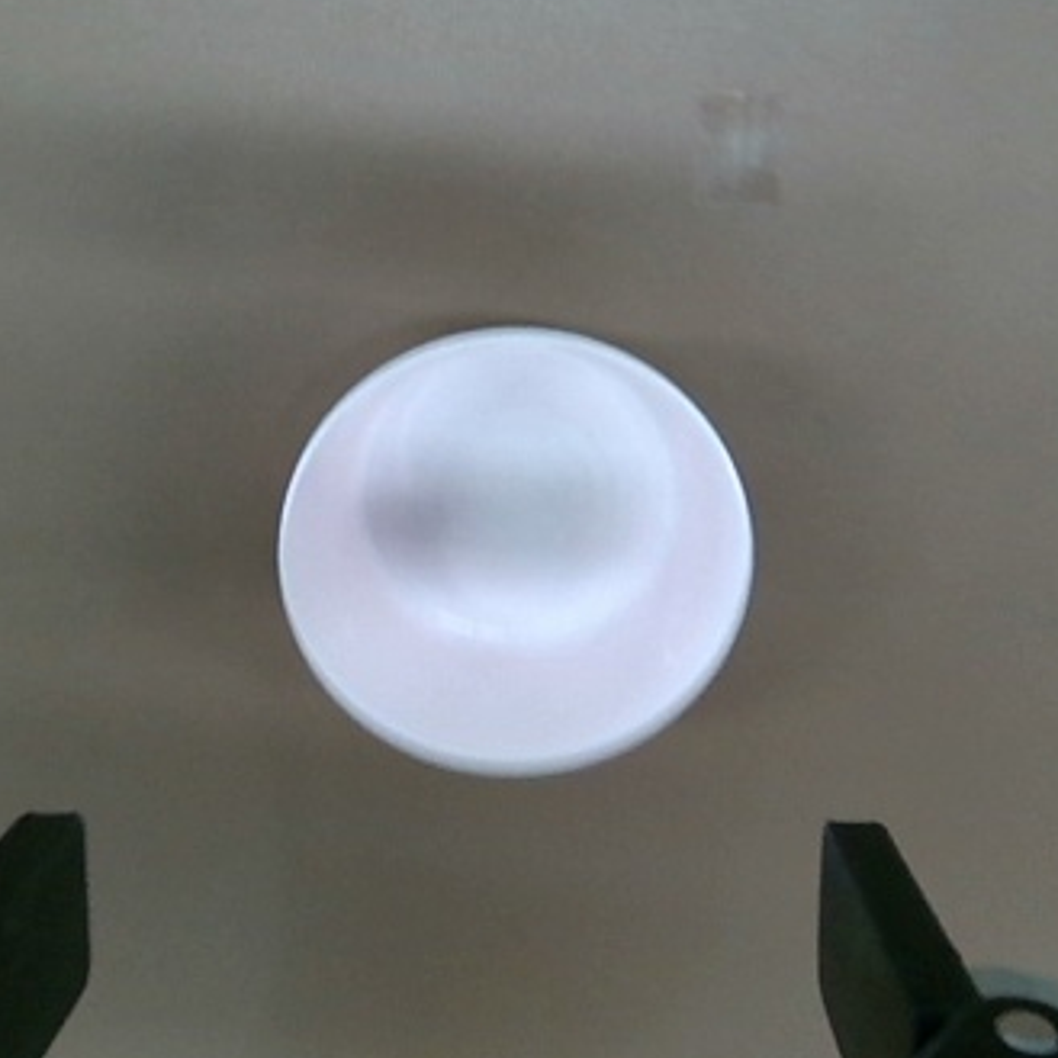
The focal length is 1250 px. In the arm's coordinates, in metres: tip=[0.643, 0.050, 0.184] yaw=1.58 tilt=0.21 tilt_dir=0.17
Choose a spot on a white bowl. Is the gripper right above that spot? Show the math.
White bowl: pixel (516, 545)
Going straight down, the gripper lands at: (475, 396)
Error right in the picture ≈ 0.010 m
Error up in the picture ≈ -0.045 m
Picture right, in the arm's axes = (cos(yaw), sin(yaw)) = (cos(1.58), sin(1.58)) = (-0.009, 1.000)
Picture up, in the arm's axes = (-sin(yaw), cos(yaw)) = (-1.000, -0.009)
Move = error right · picture right + error up · picture up = 0.010 · (-0.009, 1.000) + (-0.045) · (-1.000, -0.009) = (0.045, 0.010) m
New position = tip + move = (0.643, 0.050) + (0.045, 0.010) = (0.688, 0.060) m
Length of the move = √(0.045² + 0.010²) = 0.046 m
Lined up (within 0.02 m)? 0.046 ≥ 0.02, so no
